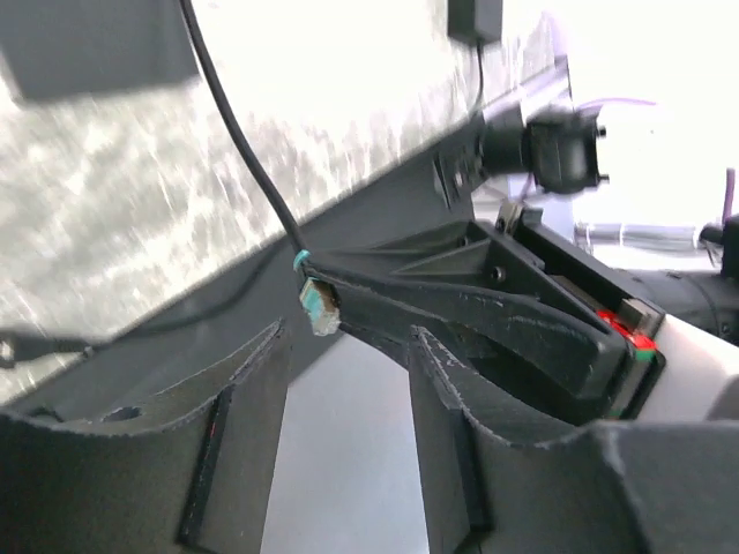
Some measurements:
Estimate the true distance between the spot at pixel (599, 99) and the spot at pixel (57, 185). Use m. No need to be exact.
0.75 m

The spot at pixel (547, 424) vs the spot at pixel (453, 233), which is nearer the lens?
The spot at pixel (547, 424)

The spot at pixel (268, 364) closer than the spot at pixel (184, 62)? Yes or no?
Yes

